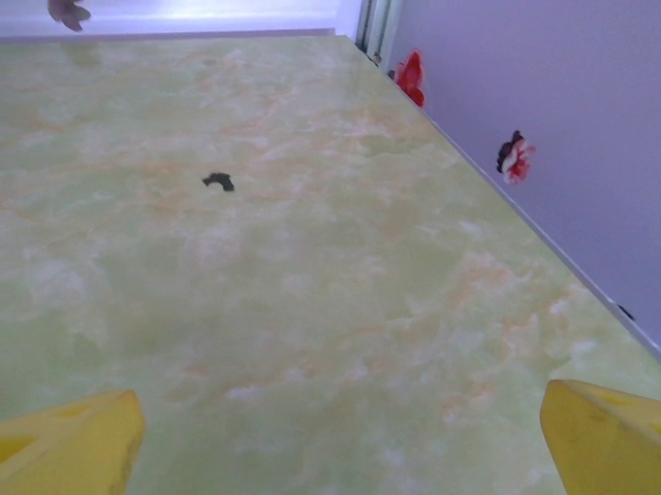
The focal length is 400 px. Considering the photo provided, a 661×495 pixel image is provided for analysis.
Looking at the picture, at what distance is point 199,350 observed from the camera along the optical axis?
0.599ft

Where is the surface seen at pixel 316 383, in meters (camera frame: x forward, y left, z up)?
(0.180, 0.008, -0.060)

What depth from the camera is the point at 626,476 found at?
0.222 ft

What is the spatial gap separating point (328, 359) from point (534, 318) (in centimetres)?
11.8

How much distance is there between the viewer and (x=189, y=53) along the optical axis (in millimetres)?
374

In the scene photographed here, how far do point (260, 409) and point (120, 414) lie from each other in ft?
0.295

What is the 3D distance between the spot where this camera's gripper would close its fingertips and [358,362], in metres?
0.098

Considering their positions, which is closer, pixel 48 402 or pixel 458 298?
pixel 48 402

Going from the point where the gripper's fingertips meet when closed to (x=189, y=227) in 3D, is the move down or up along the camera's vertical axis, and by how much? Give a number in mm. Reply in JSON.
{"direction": "up", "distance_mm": 48}

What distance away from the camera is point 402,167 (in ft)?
0.976

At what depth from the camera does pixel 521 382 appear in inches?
7.61

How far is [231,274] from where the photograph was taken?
0.213 m

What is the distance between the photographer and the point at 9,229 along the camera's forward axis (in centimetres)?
21.3

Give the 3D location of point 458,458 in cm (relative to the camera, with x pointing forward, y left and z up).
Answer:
(16.6, -5.2, -8.8)

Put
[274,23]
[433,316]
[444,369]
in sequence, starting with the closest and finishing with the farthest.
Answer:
[444,369] → [433,316] → [274,23]

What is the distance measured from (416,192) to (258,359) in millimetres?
161

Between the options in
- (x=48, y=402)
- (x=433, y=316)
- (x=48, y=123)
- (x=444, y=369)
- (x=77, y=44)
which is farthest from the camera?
(x=77, y=44)

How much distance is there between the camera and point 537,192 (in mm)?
344

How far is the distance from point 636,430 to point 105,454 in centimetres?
9.8

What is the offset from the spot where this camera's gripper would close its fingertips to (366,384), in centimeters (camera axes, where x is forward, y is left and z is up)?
(9.0, -1.3, -2.5)

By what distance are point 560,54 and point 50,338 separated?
37.2 cm

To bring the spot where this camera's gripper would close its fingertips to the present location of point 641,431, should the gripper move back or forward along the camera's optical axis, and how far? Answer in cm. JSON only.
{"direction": "back", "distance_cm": 2.7}

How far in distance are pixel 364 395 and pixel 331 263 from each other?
0.076m

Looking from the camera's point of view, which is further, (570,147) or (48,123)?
(570,147)

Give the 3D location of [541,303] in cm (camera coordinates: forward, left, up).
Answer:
(22.8, -11.9, -3.2)

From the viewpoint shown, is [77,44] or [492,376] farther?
[77,44]

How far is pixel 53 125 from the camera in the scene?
0.277 metres
